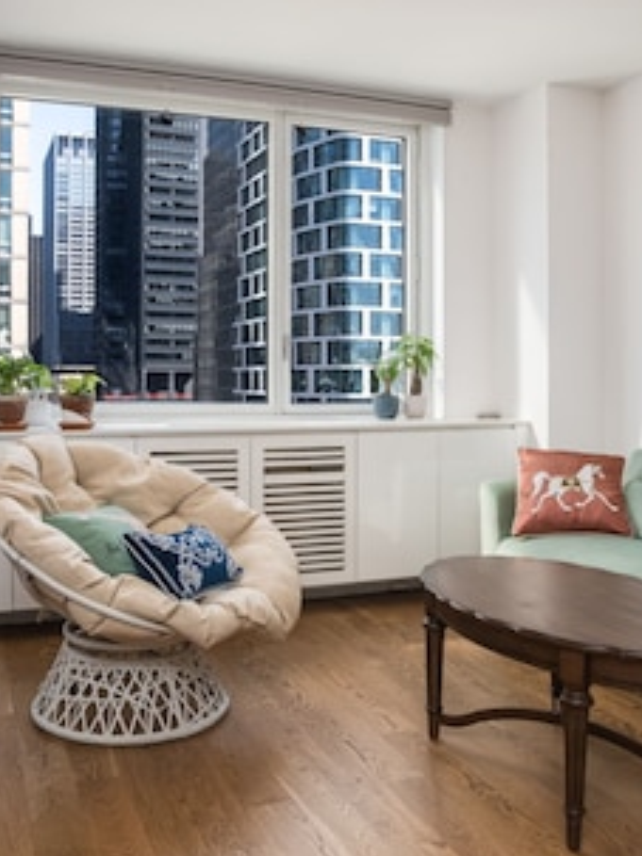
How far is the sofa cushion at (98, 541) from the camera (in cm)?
285.2
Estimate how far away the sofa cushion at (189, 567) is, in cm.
283.0
